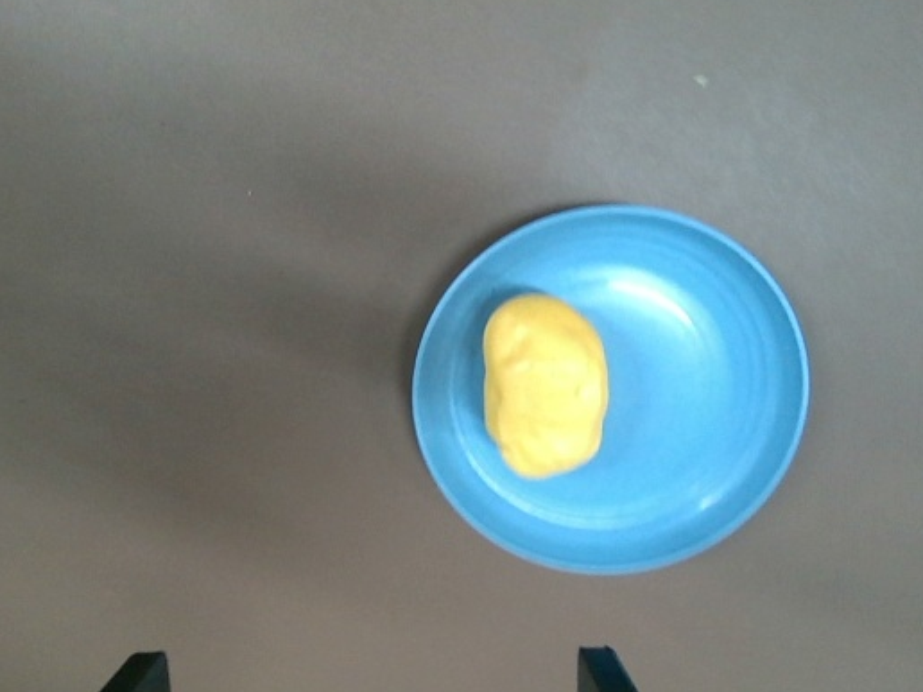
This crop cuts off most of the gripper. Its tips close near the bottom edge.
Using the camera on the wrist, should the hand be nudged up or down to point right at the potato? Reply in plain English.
Seen from the hand camera, aiming at the potato calls for a shift up.
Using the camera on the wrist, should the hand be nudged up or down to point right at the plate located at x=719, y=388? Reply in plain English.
Seen from the hand camera, aiming at the plate calls for a shift up.
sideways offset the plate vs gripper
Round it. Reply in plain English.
Laterally, the plate lies away from the gripper tips by 17 cm right.
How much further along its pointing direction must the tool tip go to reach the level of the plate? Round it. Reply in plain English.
Depth-wise, along the approach, the plate lies in front of the fingers by 20 cm.
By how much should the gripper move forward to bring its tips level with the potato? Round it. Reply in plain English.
Counting only the direction the gripper points, the potato is ahead of the jaw tips by 16 cm.
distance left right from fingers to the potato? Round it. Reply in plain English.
I need to move sideways to line up with the potato, and the move is 7 cm right.
